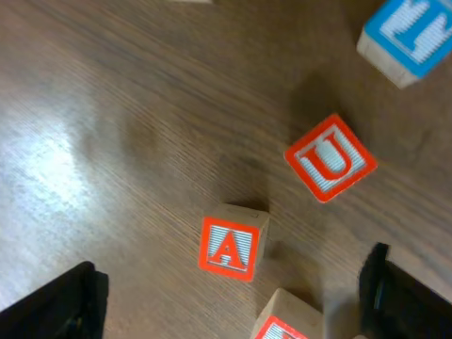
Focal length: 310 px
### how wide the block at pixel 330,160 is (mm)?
Maybe 30 mm.

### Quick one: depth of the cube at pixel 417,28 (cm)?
I'd estimate 11.9 cm.

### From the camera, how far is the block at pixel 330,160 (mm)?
About 137 mm from the camera.

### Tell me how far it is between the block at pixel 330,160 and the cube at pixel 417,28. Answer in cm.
It's about 6.1 cm.

